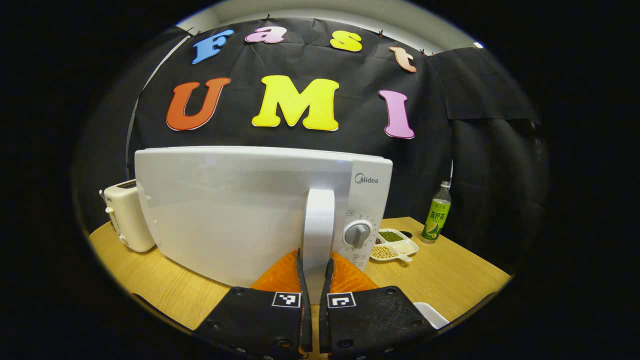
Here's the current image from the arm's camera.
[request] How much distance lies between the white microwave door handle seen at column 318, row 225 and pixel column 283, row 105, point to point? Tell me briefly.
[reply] It comes to 58.0 cm.
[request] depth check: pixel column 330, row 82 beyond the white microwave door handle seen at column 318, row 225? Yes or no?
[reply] Yes.
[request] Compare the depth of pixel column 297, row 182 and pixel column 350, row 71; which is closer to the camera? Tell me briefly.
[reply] pixel column 297, row 182
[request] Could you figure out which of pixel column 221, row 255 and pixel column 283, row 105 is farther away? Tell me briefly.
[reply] My answer is pixel column 283, row 105.
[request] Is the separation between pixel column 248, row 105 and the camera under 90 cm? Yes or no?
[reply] Yes.
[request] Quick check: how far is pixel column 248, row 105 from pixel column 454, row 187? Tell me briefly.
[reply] Around 106.5 cm.
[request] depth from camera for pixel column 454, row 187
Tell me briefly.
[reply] 62.3 cm, roughly.
